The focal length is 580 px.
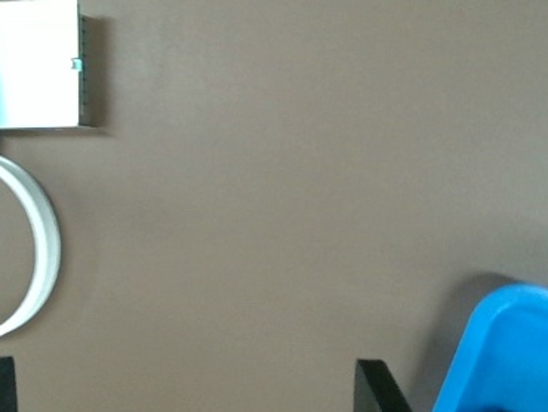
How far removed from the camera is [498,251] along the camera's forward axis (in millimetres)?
436

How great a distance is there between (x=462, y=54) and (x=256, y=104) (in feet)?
0.510

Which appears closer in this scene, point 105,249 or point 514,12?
point 514,12

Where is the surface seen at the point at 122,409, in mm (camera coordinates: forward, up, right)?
(479, -170, -128)

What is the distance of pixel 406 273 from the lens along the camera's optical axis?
445 millimetres

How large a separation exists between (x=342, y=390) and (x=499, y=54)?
0.909ft

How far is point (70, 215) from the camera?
470 millimetres

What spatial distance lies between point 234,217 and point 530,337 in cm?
23.3

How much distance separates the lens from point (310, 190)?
1.468 feet

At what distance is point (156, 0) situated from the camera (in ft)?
1.466

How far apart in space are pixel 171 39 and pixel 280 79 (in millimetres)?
94

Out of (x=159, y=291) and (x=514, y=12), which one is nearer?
(x=514, y=12)

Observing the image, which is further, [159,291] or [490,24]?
[159,291]

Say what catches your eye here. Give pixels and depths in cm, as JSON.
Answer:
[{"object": "white curved strip", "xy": [39, 240], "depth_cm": 45.0}]

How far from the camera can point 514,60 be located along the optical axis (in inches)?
16.66

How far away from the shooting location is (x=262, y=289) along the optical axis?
1.501 feet

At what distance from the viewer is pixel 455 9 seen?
42.4 centimetres

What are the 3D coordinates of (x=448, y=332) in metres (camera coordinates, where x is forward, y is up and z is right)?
(0.445, -0.093, 0.128)
